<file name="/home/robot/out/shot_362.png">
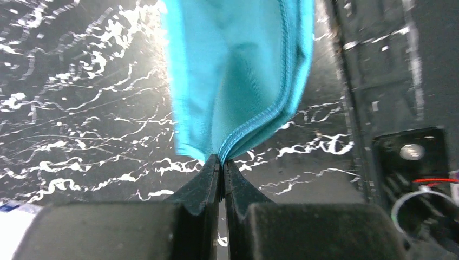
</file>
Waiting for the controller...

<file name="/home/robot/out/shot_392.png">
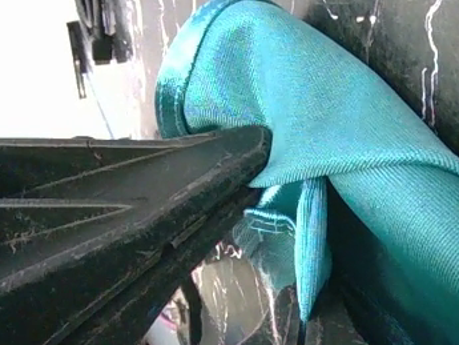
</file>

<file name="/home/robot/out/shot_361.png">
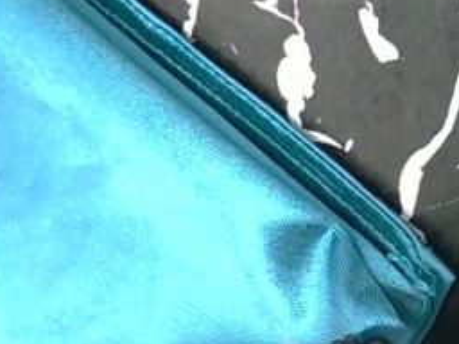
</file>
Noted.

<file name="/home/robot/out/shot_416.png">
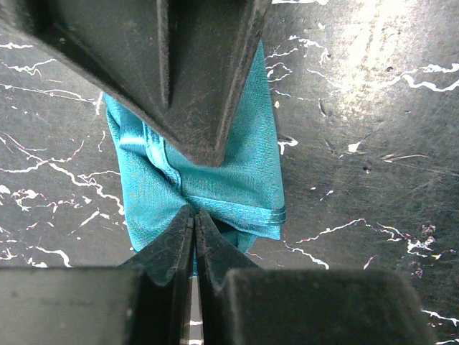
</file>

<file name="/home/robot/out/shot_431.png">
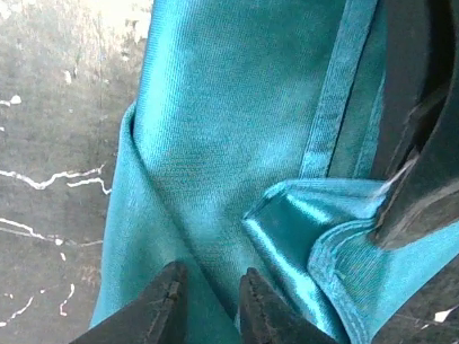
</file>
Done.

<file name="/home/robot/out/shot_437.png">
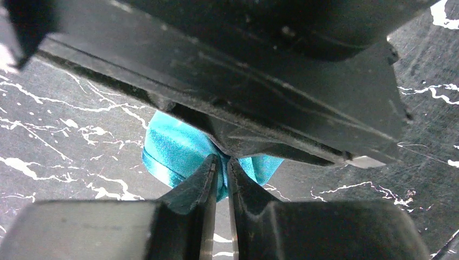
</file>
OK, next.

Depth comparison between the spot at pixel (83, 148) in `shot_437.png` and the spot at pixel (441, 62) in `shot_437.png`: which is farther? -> The spot at pixel (83, 148) in `shot_437.png` is further away.
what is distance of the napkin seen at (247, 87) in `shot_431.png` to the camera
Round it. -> Somewhere near 0.15 m.
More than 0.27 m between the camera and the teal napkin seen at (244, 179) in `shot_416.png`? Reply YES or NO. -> NO
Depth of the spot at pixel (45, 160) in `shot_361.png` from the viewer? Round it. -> About 0.20 m from the camera.
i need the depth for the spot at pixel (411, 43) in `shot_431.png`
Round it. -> Depth: 0.10 m.
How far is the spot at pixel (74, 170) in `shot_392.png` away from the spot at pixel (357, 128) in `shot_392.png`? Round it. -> I get 0.08 m.
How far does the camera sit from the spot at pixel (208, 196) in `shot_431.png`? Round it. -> Roughly 0.15 m from the viewpoint.
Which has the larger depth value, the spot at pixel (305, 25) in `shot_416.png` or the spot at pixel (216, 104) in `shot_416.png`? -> The spot at pixel (305, 25) in `shot_416.png`, it's more distant.
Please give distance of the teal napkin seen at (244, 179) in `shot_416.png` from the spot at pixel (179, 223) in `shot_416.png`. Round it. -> That's roughly 0.04 m.
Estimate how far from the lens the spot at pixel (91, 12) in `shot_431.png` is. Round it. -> Estimated at 0.14 m.
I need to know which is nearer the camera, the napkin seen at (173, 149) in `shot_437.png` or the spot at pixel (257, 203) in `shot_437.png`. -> The spot at pixel (257, 203) in `shot_437.png`, it seems.
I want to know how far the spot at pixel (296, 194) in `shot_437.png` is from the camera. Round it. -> Its depth is about 0.18 m.
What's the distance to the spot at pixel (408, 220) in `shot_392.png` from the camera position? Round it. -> 0.10 m or so.
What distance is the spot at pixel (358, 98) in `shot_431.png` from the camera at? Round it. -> Somewhere near 0.15 m.
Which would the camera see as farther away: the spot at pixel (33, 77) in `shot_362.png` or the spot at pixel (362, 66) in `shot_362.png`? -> I'd go with the spot at pixel (33, 77) in `shot_362.png`.
